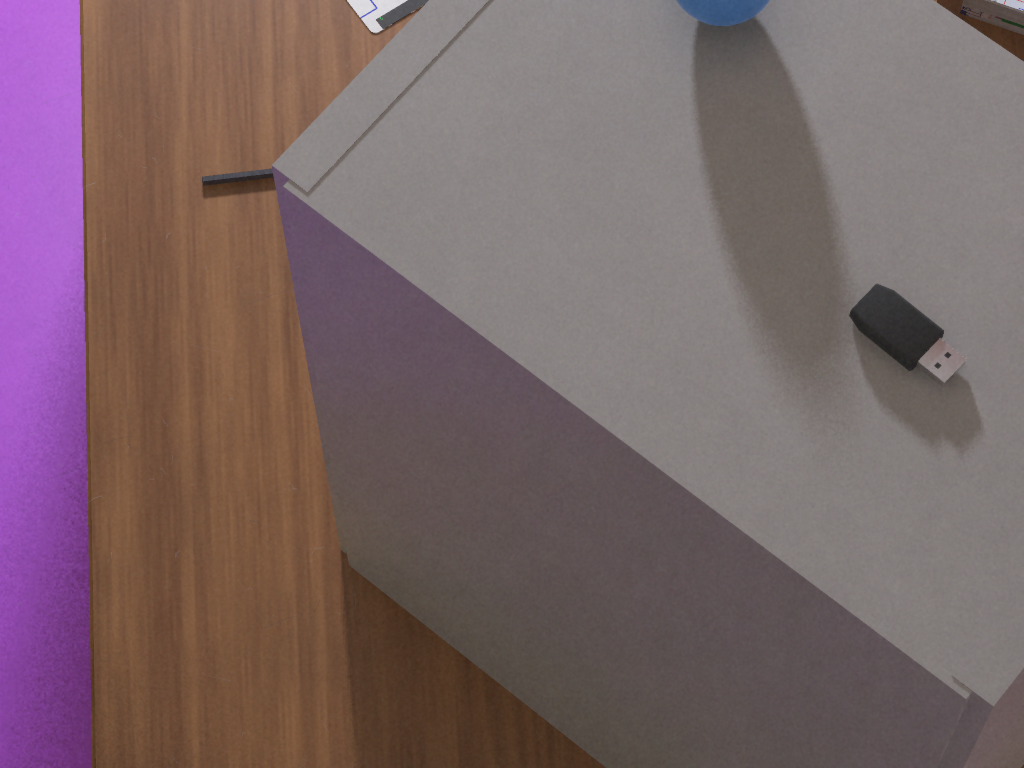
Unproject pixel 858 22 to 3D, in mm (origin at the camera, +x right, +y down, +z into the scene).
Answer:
(125, -130, 1070)

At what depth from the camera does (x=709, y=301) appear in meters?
1.027

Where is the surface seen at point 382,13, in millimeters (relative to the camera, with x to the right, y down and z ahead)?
(-67, -191, 1529)

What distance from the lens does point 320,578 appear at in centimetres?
141.0

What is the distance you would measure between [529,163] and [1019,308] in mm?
178

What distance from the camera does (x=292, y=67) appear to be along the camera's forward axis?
1.518 m

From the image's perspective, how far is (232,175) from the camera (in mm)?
1489

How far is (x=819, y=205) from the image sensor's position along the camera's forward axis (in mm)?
1041

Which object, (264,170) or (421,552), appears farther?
(264,170)

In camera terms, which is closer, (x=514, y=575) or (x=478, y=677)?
(x=514, y=575)

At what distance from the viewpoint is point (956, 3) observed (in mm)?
1530

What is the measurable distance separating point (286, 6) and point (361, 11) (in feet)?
0.128

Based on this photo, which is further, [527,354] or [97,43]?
[97,43]

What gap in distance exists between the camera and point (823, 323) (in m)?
1.024

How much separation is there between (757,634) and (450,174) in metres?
0.198

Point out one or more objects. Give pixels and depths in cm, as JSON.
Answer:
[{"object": "plug", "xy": [906, 334], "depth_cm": 101.4}]

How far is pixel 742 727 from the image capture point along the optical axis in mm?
1171

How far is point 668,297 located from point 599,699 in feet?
1.013
